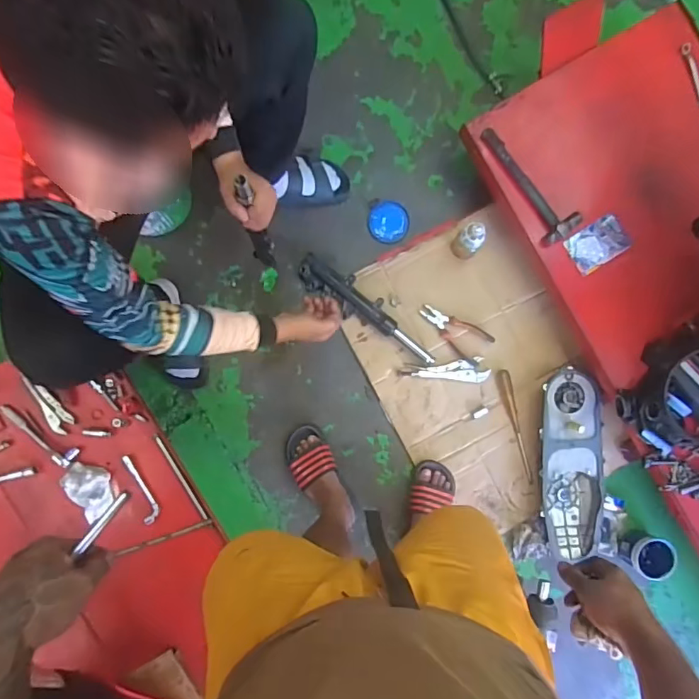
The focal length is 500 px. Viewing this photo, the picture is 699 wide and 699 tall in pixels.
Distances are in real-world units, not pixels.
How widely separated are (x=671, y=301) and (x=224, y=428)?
1164mm

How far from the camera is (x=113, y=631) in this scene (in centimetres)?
107.9

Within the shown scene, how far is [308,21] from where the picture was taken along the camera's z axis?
931 mm

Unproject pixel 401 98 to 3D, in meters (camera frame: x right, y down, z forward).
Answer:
(0.142, -0.648, 1.389)

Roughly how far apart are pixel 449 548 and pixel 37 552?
18.04 inches

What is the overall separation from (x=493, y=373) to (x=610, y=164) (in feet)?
1.880

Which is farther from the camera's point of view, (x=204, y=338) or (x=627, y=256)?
(x=627, y=256)

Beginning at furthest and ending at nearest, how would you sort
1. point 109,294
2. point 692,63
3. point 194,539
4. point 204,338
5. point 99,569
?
point 692,63 > point 194,539 > point 204,338 > point 109,294 > point 99,569

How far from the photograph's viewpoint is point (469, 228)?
47.65 inches

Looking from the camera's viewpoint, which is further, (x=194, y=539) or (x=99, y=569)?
(x=194, y=539)

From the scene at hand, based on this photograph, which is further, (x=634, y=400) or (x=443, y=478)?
(x=443, y=478)

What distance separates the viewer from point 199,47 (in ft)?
1.470

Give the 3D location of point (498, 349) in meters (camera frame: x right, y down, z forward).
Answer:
(0.399, 0.005, 1.314)

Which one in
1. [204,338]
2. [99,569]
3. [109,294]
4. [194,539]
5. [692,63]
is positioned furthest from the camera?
[692,63]

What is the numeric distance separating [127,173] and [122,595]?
2.831 ft

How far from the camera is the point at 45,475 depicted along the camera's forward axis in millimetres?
1210

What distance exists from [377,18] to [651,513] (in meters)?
1.499

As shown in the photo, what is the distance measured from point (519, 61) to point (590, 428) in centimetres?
99.6

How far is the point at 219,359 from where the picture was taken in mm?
1336

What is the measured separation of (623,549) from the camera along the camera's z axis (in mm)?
1280

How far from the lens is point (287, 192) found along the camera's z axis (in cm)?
130.2

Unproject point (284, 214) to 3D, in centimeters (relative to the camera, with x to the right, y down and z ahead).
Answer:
(-15.8, -33.1, 131.7)

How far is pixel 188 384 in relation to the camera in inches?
52.56
